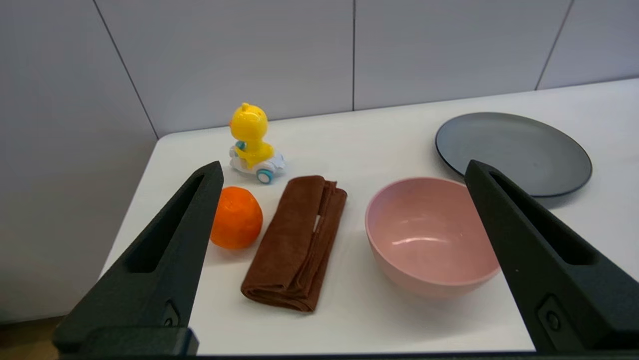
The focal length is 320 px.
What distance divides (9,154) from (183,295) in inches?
32.34

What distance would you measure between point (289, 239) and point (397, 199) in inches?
5.50

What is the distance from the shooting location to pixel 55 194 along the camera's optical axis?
72.1cm

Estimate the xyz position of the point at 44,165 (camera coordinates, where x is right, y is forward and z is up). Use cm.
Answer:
(-58.6, 66.7, 3.9)

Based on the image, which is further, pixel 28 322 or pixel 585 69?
pixel 28 322

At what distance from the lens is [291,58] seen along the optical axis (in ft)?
1.91

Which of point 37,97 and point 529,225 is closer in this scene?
point 529,225

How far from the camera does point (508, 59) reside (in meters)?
0.64

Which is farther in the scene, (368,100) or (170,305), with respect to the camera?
(368,100)

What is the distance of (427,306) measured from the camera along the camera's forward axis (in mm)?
350

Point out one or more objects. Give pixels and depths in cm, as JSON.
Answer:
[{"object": "grey plate", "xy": [514, 149], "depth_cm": 52.8}, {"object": "orange", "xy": [236, 218], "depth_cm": 38.0}, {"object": "pink bowl", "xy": [429, 237], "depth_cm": 39.9}, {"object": "yellow toy duck", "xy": [251, 143], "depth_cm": 48.2}, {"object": "brown folded cloth", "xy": [294, 245], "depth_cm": 37.8}]

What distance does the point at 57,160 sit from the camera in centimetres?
66.3

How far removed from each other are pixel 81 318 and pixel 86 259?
3.426 feet

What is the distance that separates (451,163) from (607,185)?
0.22m

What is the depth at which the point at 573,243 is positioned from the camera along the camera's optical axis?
8.0 centimetres

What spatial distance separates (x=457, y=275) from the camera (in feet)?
1.17

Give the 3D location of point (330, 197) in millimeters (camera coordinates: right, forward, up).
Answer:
(9, 441, -17)

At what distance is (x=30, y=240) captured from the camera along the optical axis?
81.0 cm
